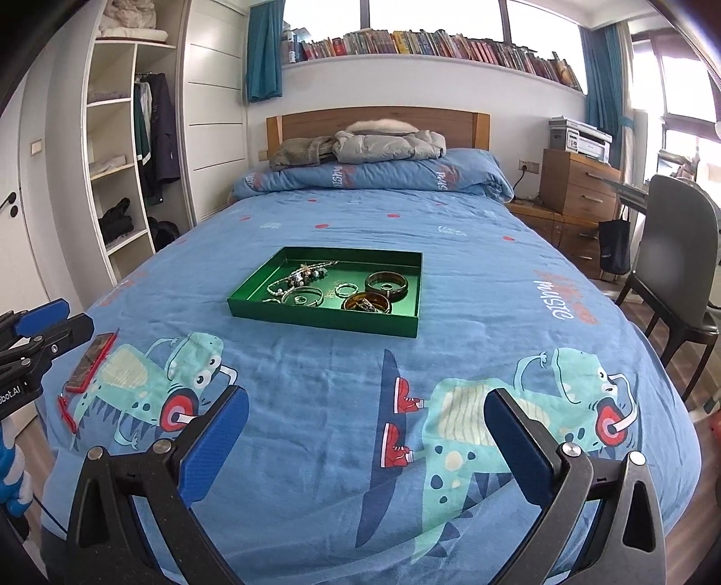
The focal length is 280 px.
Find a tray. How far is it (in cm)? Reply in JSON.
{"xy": [324, 322], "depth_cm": 38.9}
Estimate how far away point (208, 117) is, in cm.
125.3
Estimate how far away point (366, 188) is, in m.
1.34
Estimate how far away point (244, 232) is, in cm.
80.9
